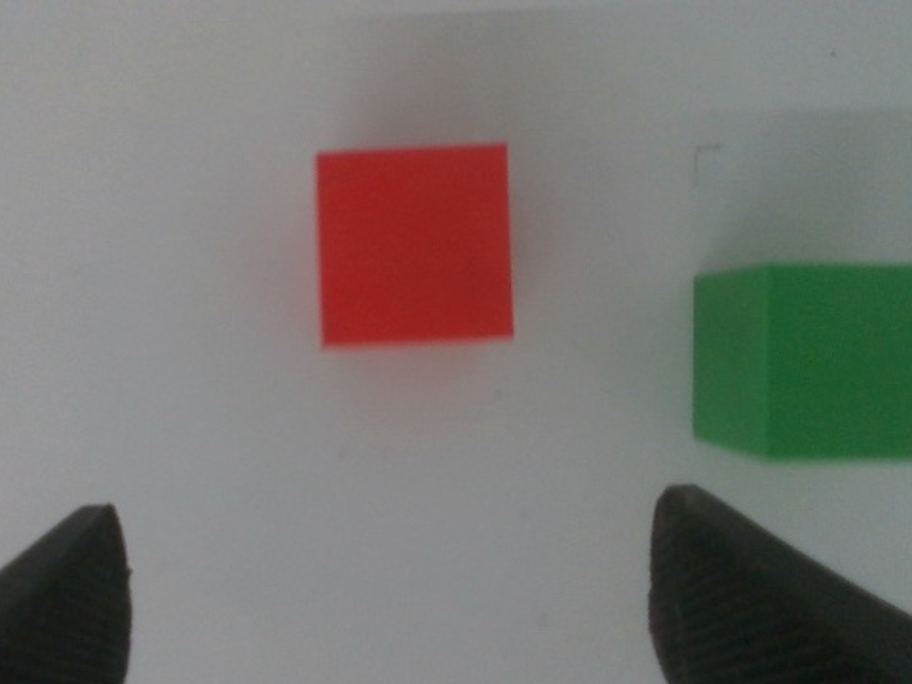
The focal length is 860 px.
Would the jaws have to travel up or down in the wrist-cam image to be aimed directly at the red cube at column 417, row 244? up
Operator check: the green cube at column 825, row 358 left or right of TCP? right
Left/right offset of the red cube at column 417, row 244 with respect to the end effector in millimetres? right by 8 mm
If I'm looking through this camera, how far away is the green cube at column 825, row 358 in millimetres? ~220 mm
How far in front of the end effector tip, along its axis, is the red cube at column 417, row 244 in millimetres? ~113 mm
